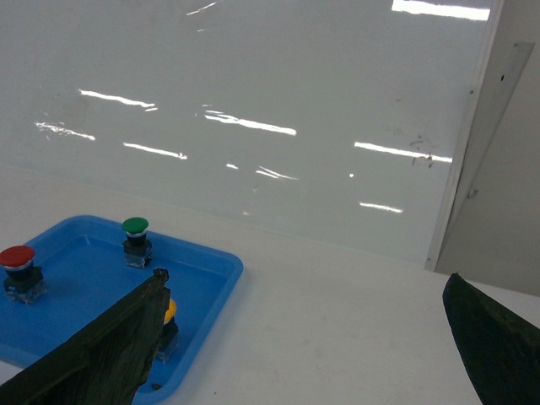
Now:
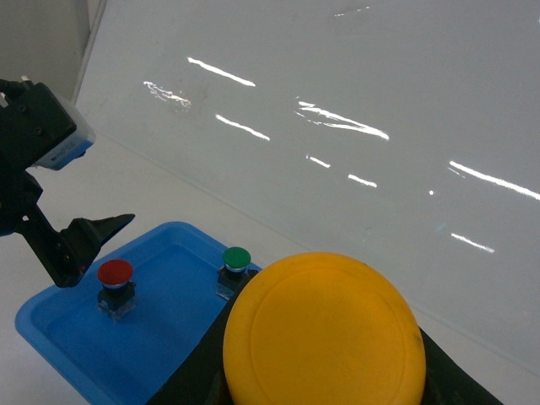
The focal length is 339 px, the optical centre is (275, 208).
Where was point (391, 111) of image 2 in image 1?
[251, 86]
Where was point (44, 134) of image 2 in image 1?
moved
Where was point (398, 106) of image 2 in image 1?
[256, 81]
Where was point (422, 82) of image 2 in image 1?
[269, 58]
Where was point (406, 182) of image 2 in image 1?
[276, 142]
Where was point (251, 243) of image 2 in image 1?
[157, 223]
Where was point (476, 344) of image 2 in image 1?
[358, 258]
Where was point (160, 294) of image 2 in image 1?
[72, 277]
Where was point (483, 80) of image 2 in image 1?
[313, 49]
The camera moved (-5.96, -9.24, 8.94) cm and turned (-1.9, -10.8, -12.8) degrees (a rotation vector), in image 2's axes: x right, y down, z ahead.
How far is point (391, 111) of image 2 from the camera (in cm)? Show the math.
In image 1: (251, 86)
Lens distortion: small
Without the rotation = (251, 86) rotated by (1.9, 10.8, 12.8) degrees = (344, 77)
Shift in x = 344 - 391 = -47 px
Pixels from centre = 344 - 275 = 69 px
Depth = (focal length * move right - pixels from centre * move ahead) / shift = (339 * (-5.96) - 69 * 8.94) / (-47) = (-2020.44 - 616.86) / (-47) = -2637.3 / (-47) = 56.1 cm
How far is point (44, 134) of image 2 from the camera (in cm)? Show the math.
In image 1: it moved, so can't triangulate
Depth by eye ~ 22.1 cm
